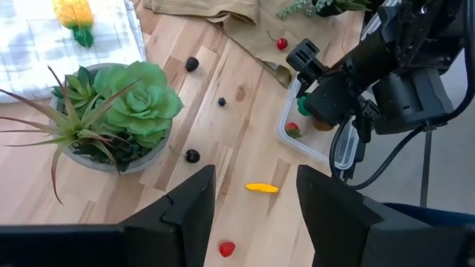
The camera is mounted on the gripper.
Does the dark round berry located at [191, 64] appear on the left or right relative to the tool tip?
From what I can see, left.
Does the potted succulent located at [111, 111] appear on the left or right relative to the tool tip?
From what I can see, left.
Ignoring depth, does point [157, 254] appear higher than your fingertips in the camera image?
No.
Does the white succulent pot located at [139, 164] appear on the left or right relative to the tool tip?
From what I can see, left.
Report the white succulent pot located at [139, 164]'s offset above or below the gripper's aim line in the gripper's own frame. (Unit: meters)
Move 0.072 meters down.
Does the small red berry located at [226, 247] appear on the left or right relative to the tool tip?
From what I can see, left.
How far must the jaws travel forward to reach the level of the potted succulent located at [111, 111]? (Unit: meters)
About 0.144 meters along the axis.
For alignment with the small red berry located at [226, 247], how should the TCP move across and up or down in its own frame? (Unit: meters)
Move the gripper 0.032 meters left and 0.261 meters down.
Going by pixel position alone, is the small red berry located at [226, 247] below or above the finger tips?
In the picture, the small red berry located at [226, 247] is below the finger tips.
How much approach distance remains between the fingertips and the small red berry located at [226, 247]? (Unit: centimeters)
22.0 centimeters ahead.
